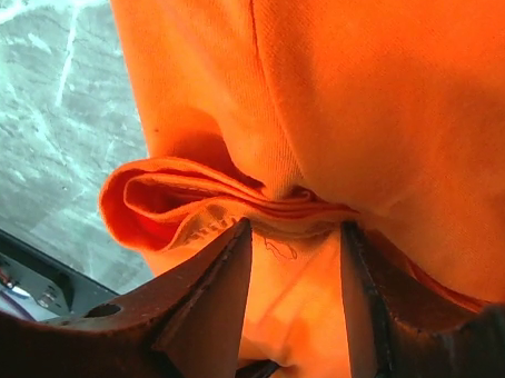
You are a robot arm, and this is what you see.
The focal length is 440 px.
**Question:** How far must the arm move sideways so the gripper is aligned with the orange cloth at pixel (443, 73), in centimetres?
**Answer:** Roughly 3.5 centimetres to the right.

